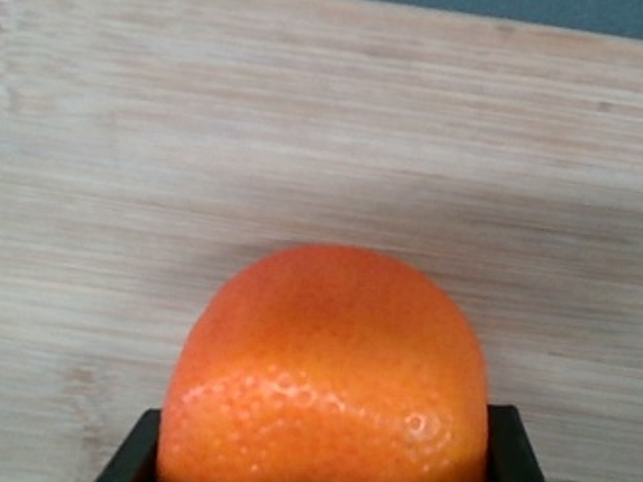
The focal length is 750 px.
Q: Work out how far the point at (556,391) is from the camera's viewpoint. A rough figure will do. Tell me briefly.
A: 18cm from the camera.
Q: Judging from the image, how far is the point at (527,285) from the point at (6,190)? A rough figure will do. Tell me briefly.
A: Roughly 12cm in a straight line.
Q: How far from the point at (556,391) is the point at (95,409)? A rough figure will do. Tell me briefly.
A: Looks like 11cm.
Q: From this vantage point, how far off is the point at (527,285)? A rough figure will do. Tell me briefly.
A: Maybe 17cm.
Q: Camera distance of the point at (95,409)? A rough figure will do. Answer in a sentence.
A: The point at (95,409) sits about 19cm away.
